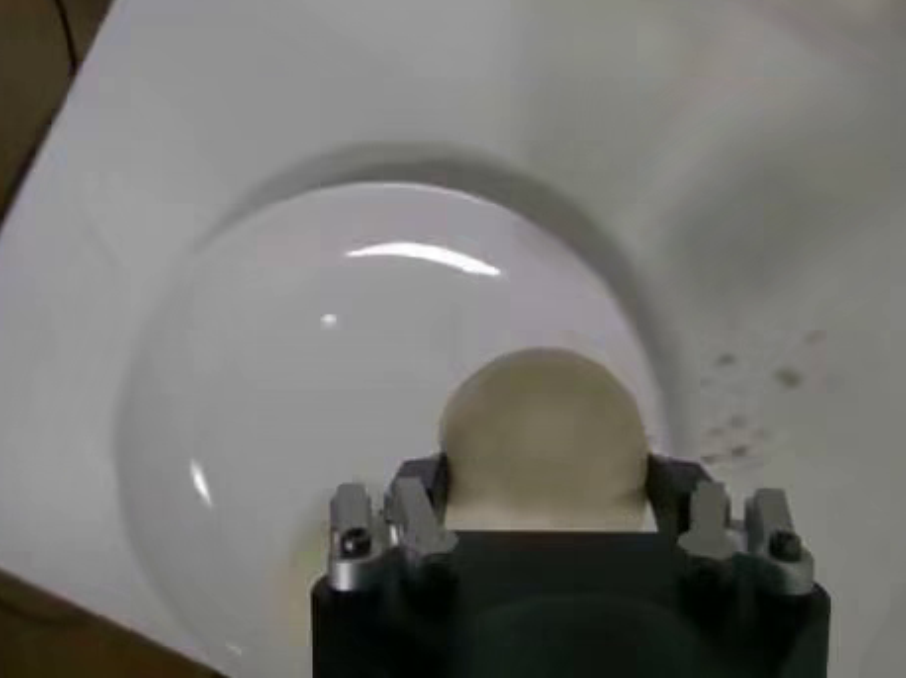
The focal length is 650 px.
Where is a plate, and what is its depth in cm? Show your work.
Pixel: (275, 348)
Edges: (136, 540), (570, 254)
Size in pixels = √((570 − 136)² + (540 − 254)²) = 520 px
Physical size ≈ 30.6 cm
Distance = focal length × physical size / size in pixels = 650 × 30.6 / 520 = 38.2 cm
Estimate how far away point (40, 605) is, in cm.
118.6
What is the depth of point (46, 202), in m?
0.365
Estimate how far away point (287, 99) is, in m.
0.364
